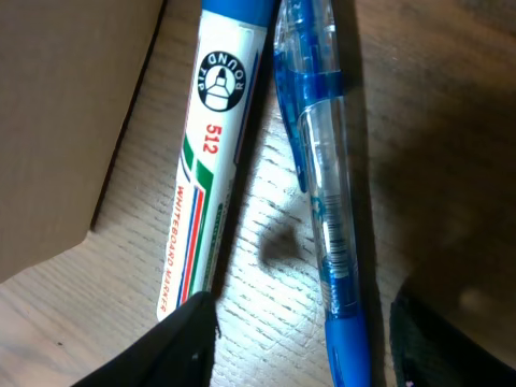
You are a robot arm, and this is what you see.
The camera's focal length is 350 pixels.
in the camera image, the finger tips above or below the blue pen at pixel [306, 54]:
Below.
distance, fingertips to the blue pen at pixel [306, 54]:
0.067 metres.
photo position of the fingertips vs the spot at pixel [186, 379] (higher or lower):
Higher.
